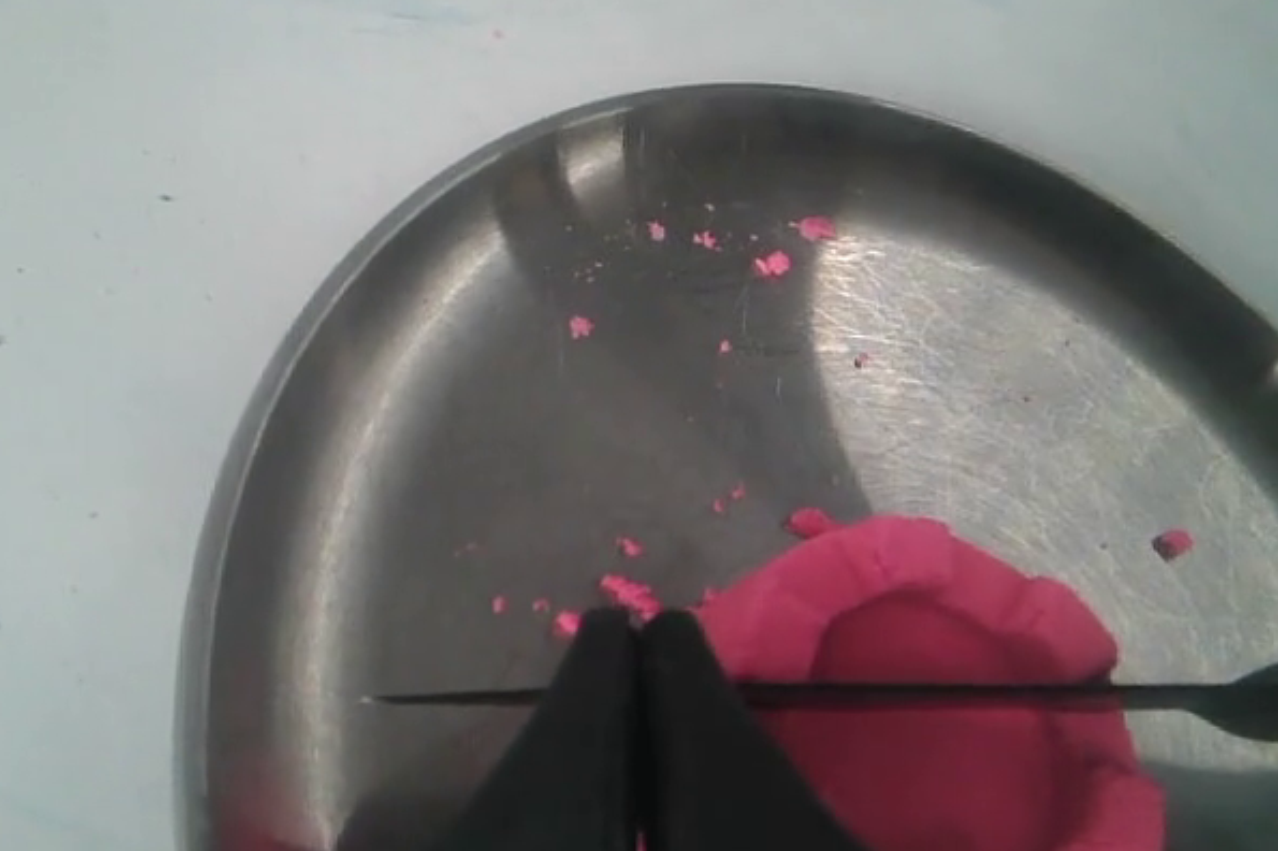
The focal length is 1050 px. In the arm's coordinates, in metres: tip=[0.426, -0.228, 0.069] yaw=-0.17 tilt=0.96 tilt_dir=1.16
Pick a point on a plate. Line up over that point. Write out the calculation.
Plate: pixel (555, 364)
Going straight down, the gripper lands at: (529, 789)
Gap right in the image ≈ 0.001 m
Gap up in the image ≈ 0.077 m
Image right, in the arm's axes = (cos(yaw), sin(yaw)) = (cos(-0.17), sin(-0.17)) = (0.986, -0.169)
Image up, in the arm's axes = (-sin(yaw), cos(yaw)) = (0.169, 0.986)
Move = gap right * image right + gap up * image up = 0.001 * (0.986, -0.169) + 0.077 * (0.169, 0.986) = (0.014, 0.076) m
New position = tip + move = (0.426, -0.228) + (0.014, 0.076) = (0.440, -0.152) m
Distance to move = sqrt(0.014^2 + 0.076^2) = 0.077 m
Lined up before the move (within 0.02 m)? 0.077 >= 0.02, so no
